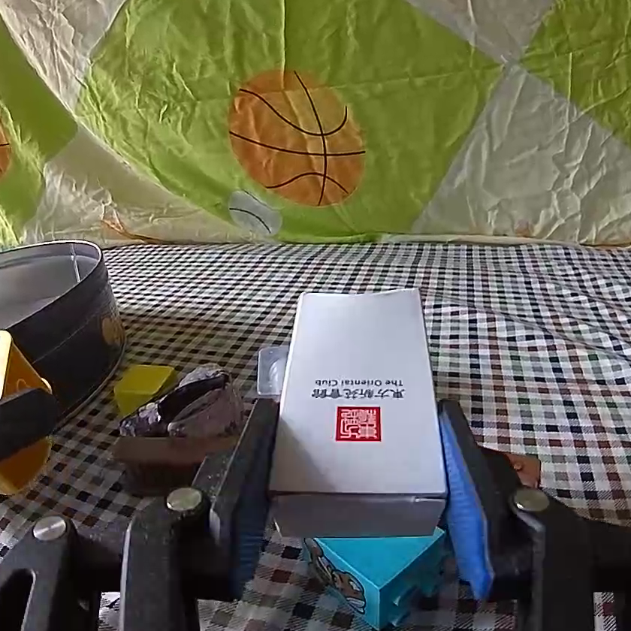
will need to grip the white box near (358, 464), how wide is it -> 1.5 inches
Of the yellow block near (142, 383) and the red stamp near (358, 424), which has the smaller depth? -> the red stamp
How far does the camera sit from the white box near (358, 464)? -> 3.9 inches
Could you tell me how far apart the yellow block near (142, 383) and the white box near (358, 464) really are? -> 7.0 inches
